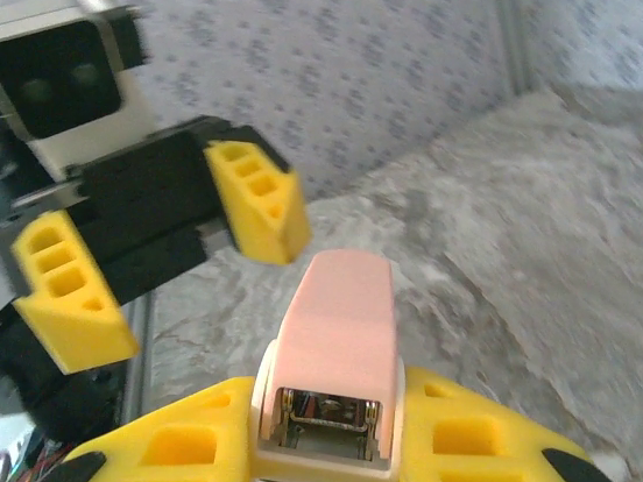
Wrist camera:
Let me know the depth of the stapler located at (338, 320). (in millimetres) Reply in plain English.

From the viewpoint of this photo, the stapler located at (338, 320) is 87 mm away.

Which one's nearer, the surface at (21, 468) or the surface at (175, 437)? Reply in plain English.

Comparing how far the surface at (21, 468) and the surface at (175, 437) are from the camera, the nearer is the surface at (175, 437).

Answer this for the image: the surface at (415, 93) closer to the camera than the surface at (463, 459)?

No.

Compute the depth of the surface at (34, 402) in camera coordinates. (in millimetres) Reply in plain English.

From the lens, the surface at (34, 402) is about 399 mm away.

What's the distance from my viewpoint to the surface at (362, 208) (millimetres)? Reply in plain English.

The camera is separated from the surface at (362, 208) by 630 mm.

